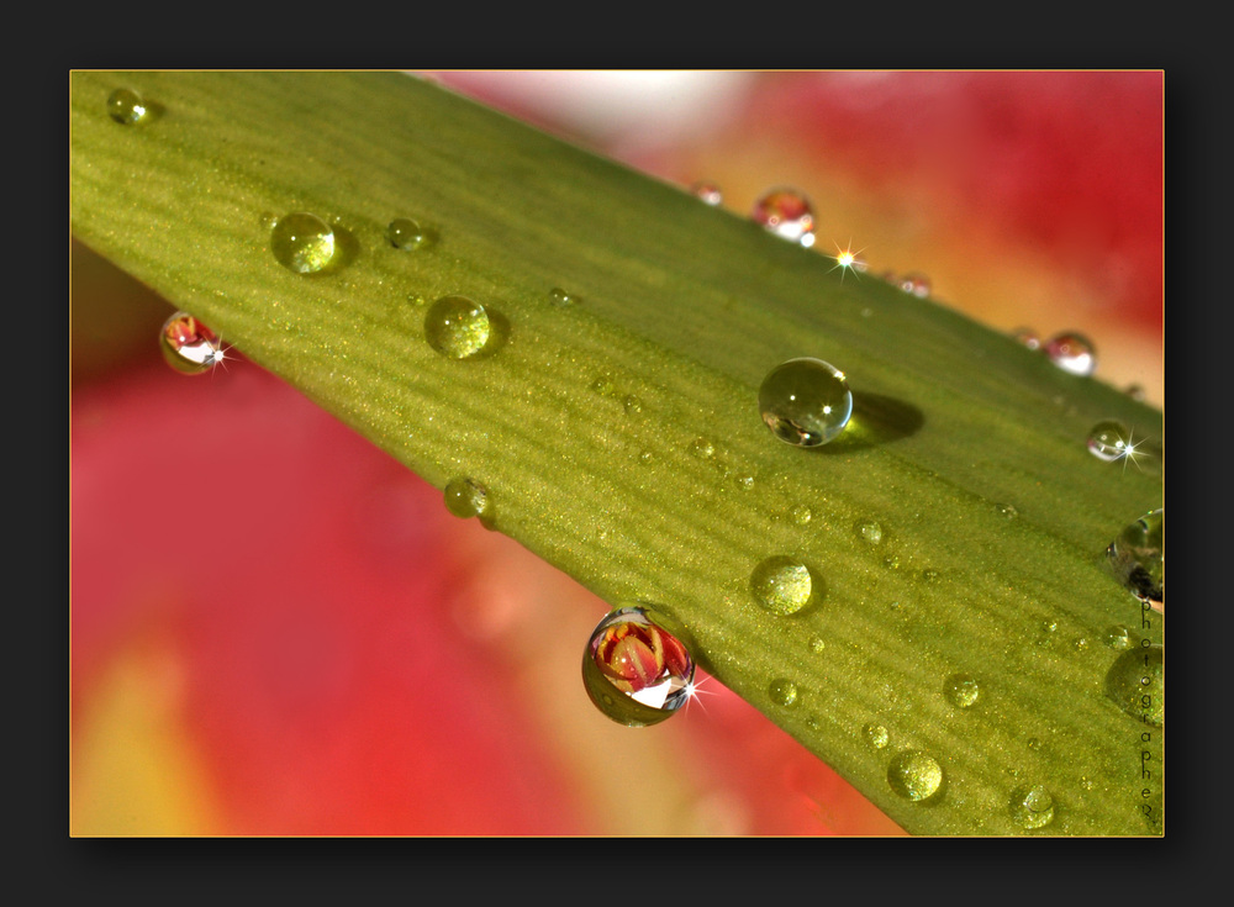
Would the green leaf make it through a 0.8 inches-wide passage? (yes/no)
Yes

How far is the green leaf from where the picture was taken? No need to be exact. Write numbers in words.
One inch

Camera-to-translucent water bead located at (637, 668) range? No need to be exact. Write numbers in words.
One inch

